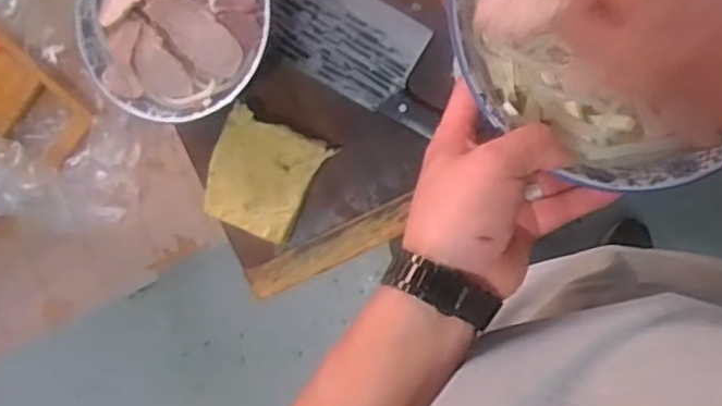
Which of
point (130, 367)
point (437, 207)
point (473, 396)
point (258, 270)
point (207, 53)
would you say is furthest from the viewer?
point (130, 367)

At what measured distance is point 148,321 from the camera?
1598mm

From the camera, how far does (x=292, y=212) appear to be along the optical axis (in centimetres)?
70.1

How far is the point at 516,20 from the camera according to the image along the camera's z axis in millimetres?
352

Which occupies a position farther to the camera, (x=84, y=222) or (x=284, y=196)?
(x=84, y=222)

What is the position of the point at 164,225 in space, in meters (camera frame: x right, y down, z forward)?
(-0.221, 0.027, 0.796)

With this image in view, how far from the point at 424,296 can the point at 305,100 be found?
0.40m

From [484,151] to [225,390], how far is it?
5.040ft

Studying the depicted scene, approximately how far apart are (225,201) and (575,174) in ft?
1.32

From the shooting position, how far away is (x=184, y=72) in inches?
26.09

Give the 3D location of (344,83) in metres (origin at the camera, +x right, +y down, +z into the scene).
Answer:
(-0.016, -0.115, 0.697)

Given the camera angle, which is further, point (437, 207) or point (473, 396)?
point (437, 207)

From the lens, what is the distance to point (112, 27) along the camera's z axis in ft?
2.21

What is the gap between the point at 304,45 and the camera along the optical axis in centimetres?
70.7

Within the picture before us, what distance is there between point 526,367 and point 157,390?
1530mm

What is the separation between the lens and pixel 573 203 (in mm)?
424

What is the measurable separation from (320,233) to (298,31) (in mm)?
202

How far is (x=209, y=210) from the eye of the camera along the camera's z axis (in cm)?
72.2

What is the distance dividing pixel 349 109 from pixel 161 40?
0.18 m

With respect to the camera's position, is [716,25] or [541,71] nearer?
[716,25]

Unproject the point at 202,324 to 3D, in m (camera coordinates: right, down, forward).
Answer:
(-0.376, 0.290, 1.653)

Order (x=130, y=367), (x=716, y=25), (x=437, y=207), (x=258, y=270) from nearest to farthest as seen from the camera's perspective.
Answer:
1. (x=716, y=25)
2. (x=437, y=207)
3. (x=258, y=270)
4. (x=130, y=367)

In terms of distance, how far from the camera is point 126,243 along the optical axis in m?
0.80
